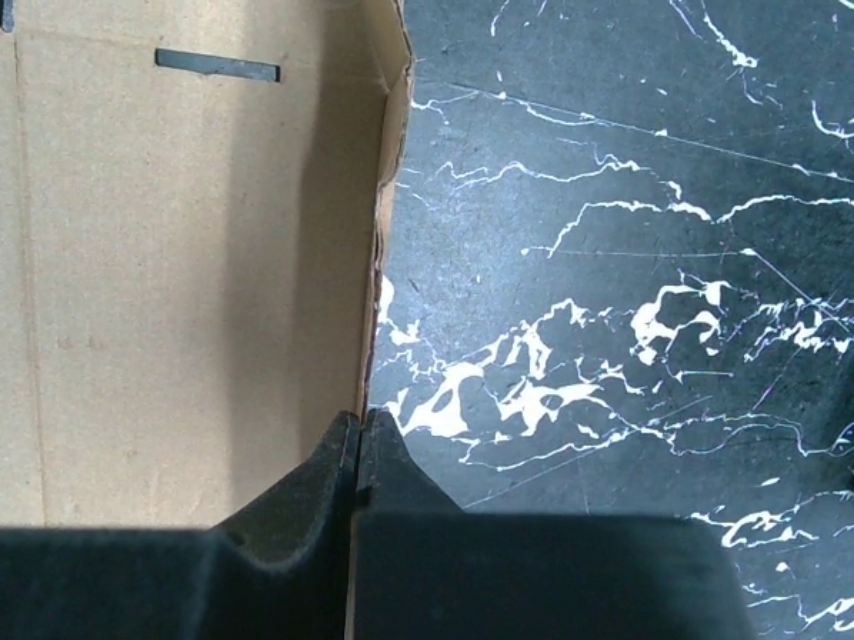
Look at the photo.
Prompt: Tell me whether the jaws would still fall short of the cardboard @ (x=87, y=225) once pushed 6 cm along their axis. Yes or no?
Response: no

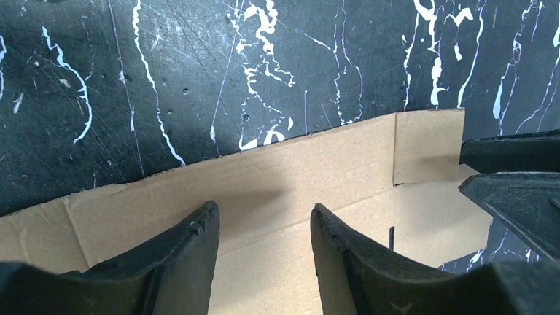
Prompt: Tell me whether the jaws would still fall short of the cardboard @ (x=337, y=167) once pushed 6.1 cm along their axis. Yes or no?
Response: no

